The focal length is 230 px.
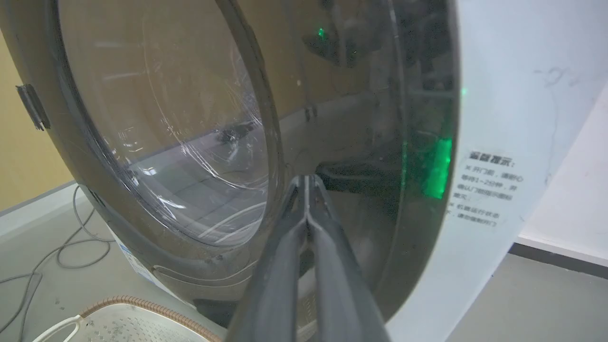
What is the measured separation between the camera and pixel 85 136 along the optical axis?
303 millimetres

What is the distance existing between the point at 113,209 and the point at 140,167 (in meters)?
0.070

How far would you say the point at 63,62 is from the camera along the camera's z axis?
256 millimetres

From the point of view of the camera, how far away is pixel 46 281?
1.889ft

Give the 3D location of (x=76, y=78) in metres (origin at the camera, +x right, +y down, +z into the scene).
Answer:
(-0.277, -0.114, 0.271)

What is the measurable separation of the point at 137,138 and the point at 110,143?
0.037 m

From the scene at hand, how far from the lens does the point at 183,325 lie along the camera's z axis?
0.374m

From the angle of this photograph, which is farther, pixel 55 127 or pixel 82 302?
pixel 82 302

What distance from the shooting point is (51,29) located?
0.228 m

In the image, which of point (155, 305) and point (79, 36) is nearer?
point (79, 36)

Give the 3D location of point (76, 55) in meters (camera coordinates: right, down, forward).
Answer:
(-0.261, -0.134, 0.254)

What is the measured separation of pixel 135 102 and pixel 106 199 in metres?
0.146

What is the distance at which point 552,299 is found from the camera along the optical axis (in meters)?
0.533

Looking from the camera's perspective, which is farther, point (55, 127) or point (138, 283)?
point (138, 283)

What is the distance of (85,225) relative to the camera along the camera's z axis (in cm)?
75.8

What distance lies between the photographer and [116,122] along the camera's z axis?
0.307 meters

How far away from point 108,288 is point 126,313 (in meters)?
0.251
